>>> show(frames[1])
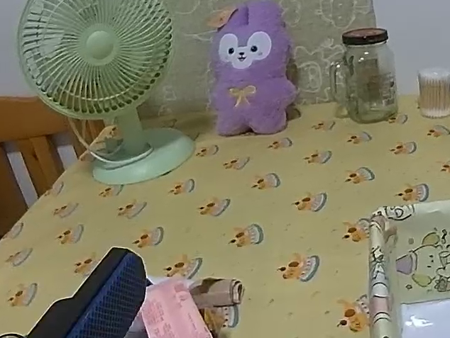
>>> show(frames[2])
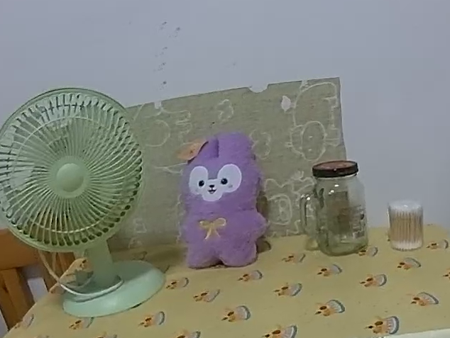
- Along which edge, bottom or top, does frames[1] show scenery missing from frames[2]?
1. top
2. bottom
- 2.
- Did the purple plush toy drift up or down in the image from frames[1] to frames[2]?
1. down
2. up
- 1.
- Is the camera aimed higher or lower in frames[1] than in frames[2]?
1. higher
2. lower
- 2.
